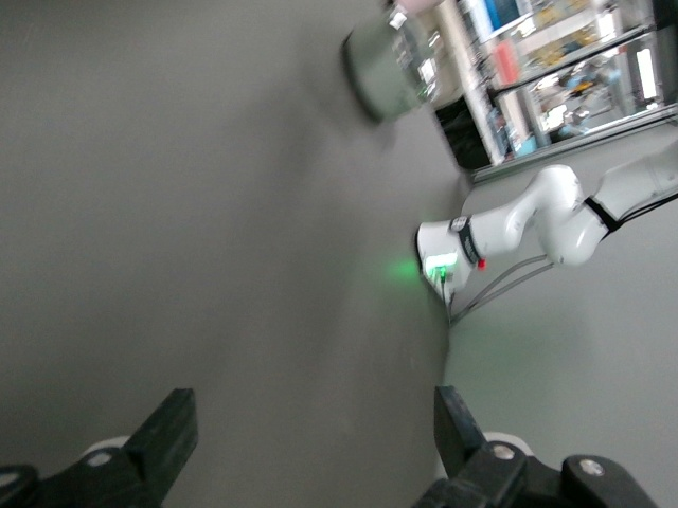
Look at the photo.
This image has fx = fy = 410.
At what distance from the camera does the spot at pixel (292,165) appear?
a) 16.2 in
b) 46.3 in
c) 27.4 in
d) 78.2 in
c
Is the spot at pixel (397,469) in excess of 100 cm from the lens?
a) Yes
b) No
b
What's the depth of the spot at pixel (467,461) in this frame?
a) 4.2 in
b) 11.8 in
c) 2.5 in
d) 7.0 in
a
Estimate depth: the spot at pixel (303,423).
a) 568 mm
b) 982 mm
a
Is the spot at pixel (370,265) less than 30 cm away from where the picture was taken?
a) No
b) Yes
a
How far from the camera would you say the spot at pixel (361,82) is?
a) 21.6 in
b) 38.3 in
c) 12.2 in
b
